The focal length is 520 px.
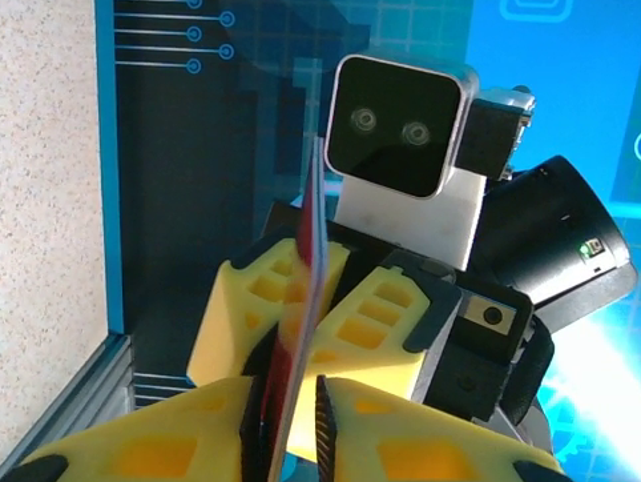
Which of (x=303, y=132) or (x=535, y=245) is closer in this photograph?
(x=535, y=245)

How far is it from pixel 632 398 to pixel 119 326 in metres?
0.703

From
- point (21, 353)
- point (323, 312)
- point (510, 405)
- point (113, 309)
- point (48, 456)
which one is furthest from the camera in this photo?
point (113, 309)

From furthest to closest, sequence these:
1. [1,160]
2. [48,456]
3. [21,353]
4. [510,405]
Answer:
[21,353], [1,160], [510,405], [48,456]

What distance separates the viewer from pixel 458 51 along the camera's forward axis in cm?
59.8

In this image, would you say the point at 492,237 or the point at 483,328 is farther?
the point at 492,237

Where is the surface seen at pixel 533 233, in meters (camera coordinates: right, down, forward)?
(0.094, -0.004, 0.235)

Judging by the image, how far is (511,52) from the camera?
1.960 ft

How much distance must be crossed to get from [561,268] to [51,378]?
0.472m

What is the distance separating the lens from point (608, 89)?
1.993 feet

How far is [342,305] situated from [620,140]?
2.010 feet

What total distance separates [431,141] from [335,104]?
3.5 centimetres

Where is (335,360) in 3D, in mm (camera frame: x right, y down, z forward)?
(3, 27, 119)

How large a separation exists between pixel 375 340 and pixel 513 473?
70mm

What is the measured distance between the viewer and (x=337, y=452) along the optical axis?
2.67 inches

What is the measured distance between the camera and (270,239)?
6.40 inches

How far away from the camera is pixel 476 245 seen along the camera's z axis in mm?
242

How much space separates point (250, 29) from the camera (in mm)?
595

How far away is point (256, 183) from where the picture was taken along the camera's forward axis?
654 mm

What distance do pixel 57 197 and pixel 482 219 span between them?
40.4 centimetres

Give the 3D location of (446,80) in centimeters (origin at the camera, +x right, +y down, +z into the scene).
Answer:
(3.8, -4.9, 15.9)

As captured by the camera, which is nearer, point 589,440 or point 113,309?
point 113,309

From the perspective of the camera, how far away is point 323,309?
0.551 ft
